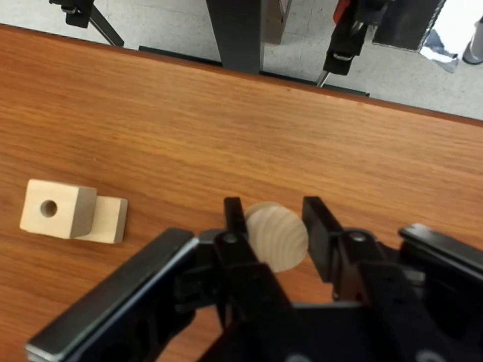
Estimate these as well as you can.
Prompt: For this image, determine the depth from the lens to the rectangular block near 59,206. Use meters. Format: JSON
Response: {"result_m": 0.217}

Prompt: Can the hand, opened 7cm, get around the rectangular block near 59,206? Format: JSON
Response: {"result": true}

